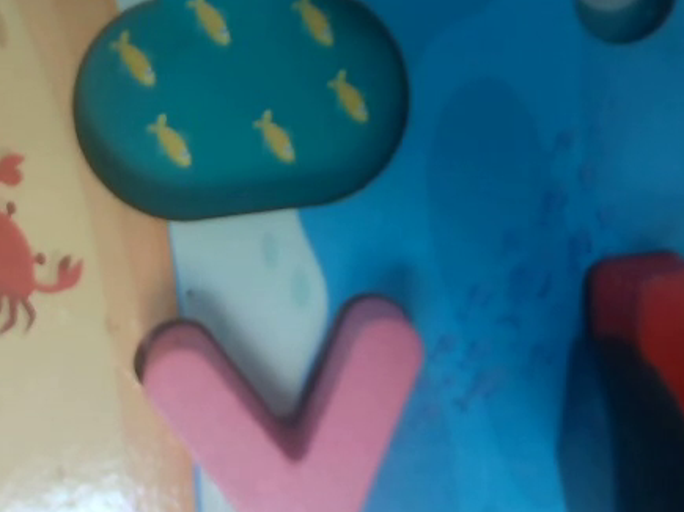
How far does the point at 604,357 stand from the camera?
10.6 centimetres

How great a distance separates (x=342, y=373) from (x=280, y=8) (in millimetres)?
47

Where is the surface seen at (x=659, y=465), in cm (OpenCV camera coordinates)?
(2.6, 1.7, 8.0)

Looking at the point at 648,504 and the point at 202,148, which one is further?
the point at 202,148

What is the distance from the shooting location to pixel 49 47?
0.11 meters

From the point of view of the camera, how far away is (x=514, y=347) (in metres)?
0.13

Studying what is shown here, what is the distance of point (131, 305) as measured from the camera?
0.12 meters

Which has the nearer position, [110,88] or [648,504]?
[648,504]

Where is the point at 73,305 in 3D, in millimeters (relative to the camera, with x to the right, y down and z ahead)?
(-34, 6, 121)

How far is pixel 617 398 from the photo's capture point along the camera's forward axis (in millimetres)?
95

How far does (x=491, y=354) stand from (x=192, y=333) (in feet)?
0.13

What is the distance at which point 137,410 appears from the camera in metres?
0.12

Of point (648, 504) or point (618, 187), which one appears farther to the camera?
point (618, 187)

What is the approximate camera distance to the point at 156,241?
121 mm

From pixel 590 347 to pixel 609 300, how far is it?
0.02 m

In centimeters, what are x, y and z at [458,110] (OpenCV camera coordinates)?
(1.5, -1.9, 12.3)

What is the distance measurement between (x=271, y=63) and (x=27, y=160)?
3.2cm

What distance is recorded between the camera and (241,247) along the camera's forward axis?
0.12 m

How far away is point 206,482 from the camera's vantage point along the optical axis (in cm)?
12.9

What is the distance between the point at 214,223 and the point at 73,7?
32 mm
